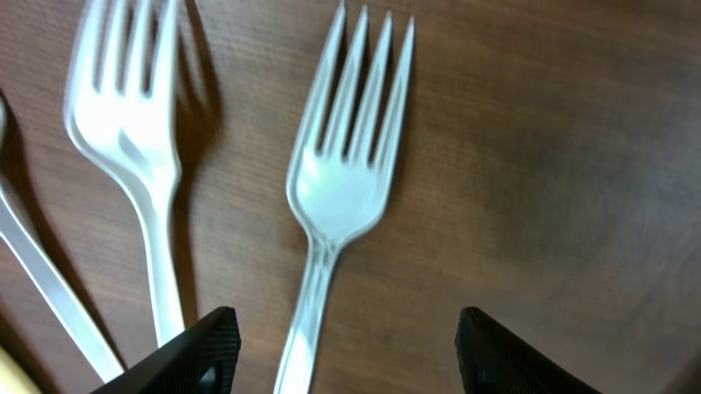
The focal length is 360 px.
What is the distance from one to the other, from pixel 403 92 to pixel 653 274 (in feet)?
0.330

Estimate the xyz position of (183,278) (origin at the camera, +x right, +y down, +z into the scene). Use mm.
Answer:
(-59, 28, 125)

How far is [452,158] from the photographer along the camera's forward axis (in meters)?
0.104

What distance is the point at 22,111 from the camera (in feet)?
0.351

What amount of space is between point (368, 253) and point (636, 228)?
0.083 metres

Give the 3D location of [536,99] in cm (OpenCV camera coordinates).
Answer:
(5.1, -2.7, 9.7)

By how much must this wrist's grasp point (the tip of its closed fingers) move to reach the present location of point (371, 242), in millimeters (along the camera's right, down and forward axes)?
(8, -19, 20)

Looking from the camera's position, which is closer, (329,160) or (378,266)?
(329,160)

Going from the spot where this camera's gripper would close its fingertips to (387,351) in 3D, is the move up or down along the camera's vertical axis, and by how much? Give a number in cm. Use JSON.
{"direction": "down", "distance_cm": 2.3}

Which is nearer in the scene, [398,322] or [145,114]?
[145,114]

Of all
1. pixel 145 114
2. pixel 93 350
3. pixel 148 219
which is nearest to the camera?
pixel 145 114

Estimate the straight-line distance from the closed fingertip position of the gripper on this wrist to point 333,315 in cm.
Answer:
3.3

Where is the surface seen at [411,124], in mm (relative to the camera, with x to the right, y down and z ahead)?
(17, -21, 102)

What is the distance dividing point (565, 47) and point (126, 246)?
148 mm

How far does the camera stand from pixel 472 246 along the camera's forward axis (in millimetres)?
114

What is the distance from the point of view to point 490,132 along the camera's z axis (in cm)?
10.1

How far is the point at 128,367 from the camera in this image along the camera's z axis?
14.2 centimetres

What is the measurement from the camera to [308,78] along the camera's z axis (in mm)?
99

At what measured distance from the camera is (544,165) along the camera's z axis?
0.104 metres

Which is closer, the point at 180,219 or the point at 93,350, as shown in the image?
the point at 180,219

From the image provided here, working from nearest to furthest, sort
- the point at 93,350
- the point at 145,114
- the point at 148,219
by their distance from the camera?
the point at 145,114, the point at 148,219, the point at 93,350

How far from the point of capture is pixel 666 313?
0.389 ft

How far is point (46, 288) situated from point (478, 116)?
0.159m

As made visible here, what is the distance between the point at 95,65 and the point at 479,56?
0.099m

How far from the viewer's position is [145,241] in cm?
12.1

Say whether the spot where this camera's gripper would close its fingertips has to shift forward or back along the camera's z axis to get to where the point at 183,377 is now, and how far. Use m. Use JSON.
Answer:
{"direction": "back", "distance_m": 0.029}

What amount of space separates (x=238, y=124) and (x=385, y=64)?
46mm
